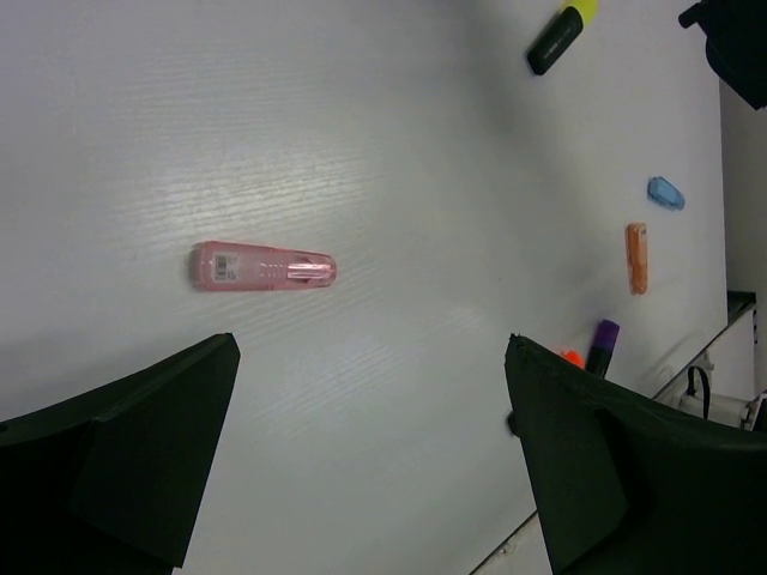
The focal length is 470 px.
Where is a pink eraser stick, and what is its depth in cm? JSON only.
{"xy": [224, 266], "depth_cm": 25.0}
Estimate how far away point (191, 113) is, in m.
0.25
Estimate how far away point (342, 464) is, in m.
0.32
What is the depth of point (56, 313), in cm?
21.7
